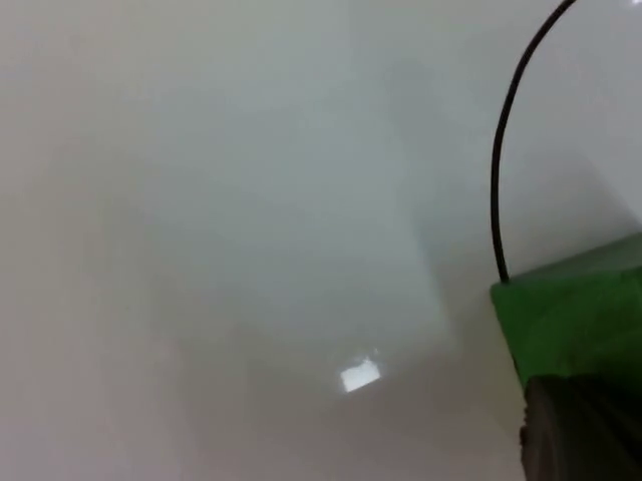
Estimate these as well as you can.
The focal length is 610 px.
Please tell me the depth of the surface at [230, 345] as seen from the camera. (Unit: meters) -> 0.139 meters
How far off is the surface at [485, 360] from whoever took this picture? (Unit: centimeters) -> 15.1 centimeters
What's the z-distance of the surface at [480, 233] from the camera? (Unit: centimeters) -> 15.6 centimeters
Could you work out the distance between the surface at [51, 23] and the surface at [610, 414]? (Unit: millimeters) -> 140 millimeters
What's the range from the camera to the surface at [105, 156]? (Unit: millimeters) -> 140 millimeters
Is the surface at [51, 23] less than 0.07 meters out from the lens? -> No
